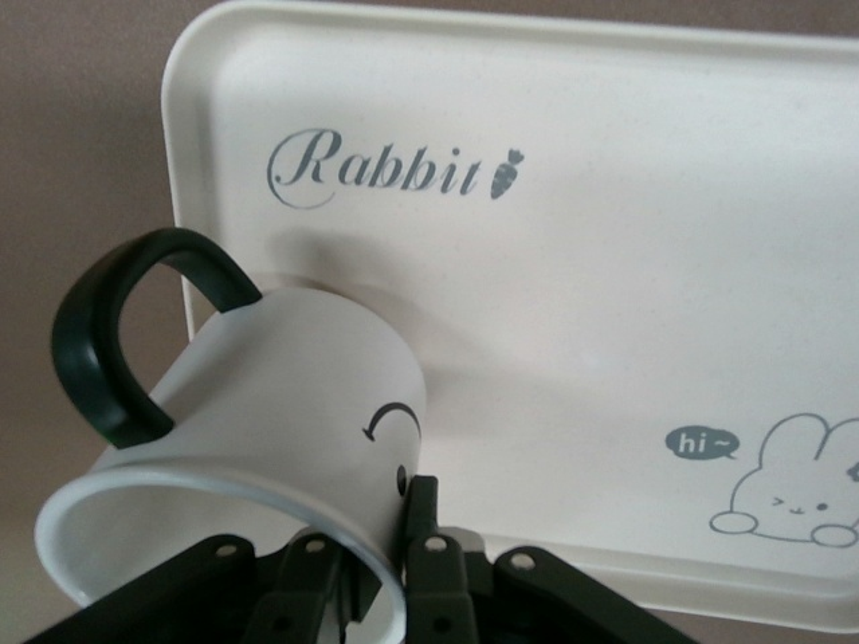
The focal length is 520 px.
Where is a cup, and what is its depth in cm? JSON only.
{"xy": [278, 428], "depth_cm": 12.6}
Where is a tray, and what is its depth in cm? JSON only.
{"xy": [597, 218], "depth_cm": 17.4}
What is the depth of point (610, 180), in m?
0.169
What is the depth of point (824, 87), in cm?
15.3
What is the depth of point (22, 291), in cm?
21.1
